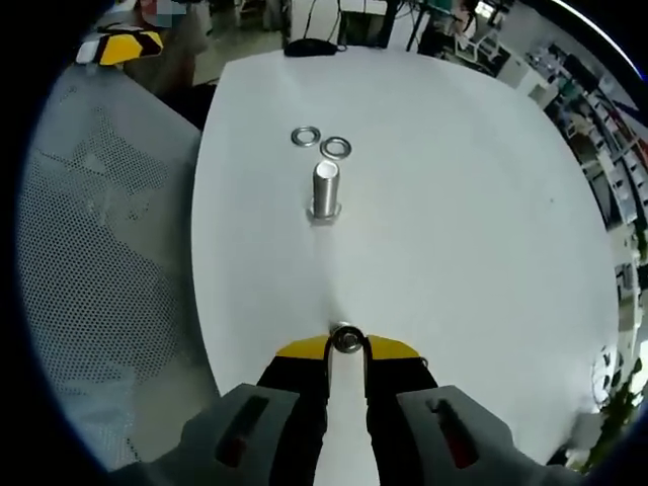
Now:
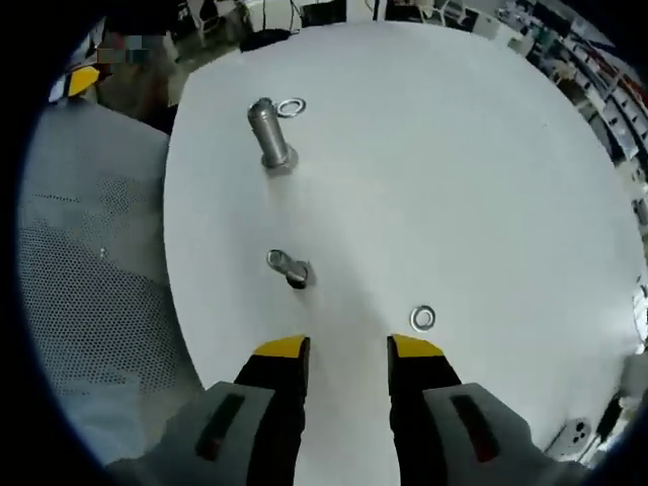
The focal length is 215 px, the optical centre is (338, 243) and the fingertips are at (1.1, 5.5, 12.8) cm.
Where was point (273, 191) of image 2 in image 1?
[314, 240]
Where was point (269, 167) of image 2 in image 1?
[315, 217]
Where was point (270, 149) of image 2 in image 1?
[323, 204]
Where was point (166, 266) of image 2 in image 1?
[191, 269]
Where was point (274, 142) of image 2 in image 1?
[328, 199]
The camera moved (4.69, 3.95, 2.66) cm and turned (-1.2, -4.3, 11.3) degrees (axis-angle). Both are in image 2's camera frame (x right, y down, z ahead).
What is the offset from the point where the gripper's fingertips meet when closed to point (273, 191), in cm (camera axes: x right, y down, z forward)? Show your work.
In image 1: (314, 240)
Lens distortion: small
Without the rotation = (314, 240) rotated by (1.2, 4.3, -11.3) degrees = (330, 239)
Shift in x = 330 - 273 = 57 px
Pixels from centre = 330 - 338 = -8 px
Depth = (focal length · move right - pixels from centre · move ahead) / shift = (215 · 4.69 - (-8) · 2.66) / 57 = (1008.35 - (-21.28)) / 57 = 1029.63 / 57 = 18.1 cm
Right of the camera ≈ -5.7 cm
Down from the camera ≈ -4.6 cm
Offset = (right, down, depth) - fingertips = (-5.7, -4.6, 18.1) - (1.1, 5.5, 12.8) = (-6.8, -10.1, 5.3) cm
Between the fingers? no
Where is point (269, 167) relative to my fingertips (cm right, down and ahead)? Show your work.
In image 1: (315, 217)
Lens distortion: too large to triangulate
Depth by eye ≈ 17.4 cm
Right of the camera ≈ -6.0 cm
Down from the camera ≈ -6.7 cm
Offset = (right, down, depth) - fingertips = (-6.0, -6.7, 17.4) - (1.1, 5.5, 12.8) = (-7.1, -12.2, 4.6) cm
Between the fingers? no
